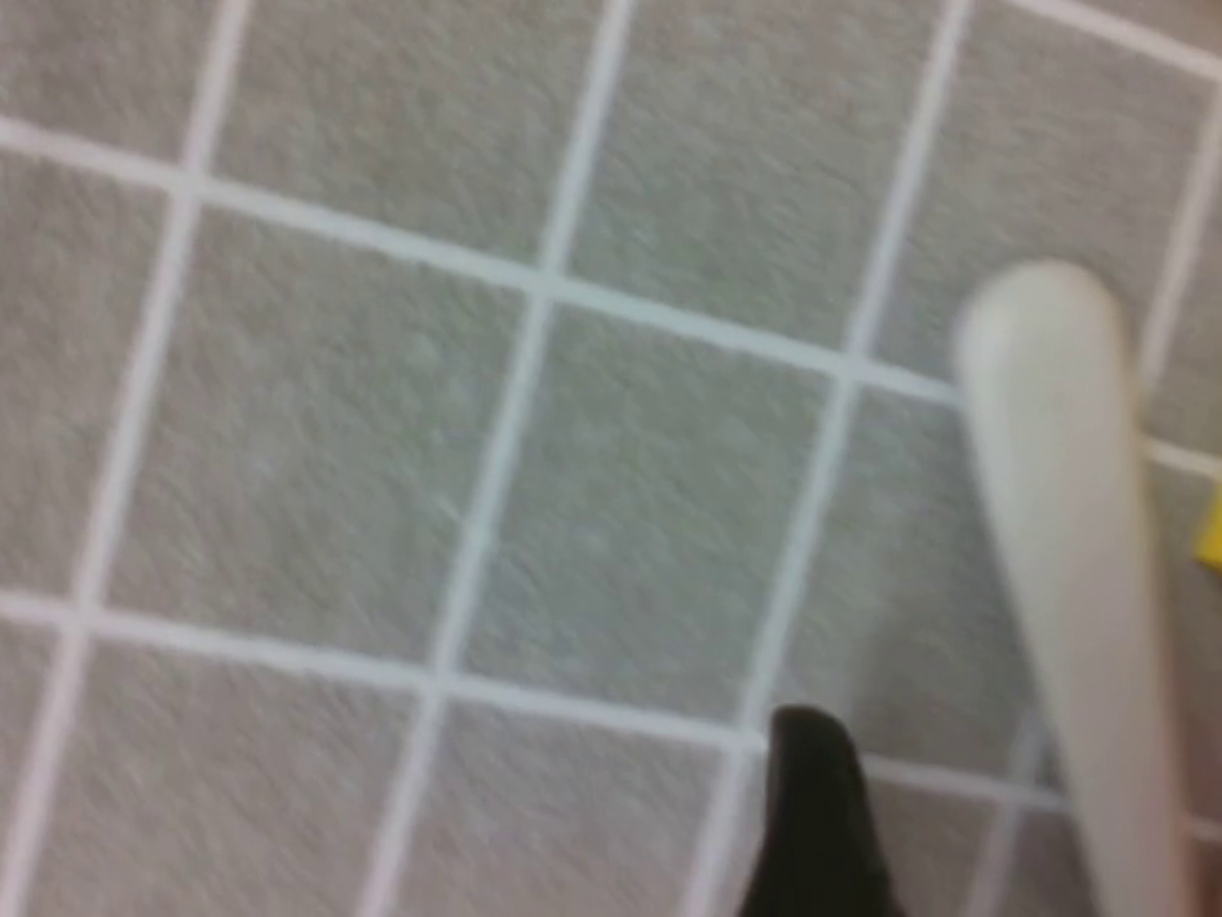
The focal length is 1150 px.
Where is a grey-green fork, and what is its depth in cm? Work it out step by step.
Position in the image: (1070, 574)
Endpoints: (1012, 604), (1157, 582)
Size in the image = √((1157 − 1012)² + (604 − 582)²) = 147 px
Real size ≈ 2.0 cm
Distance = focal length × real size ÷ size in the image = 1150 × 2.0 ÷ 147 = 15.6 cm
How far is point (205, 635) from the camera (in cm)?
13.0
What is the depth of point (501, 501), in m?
0.136
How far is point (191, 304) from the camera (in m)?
0.126
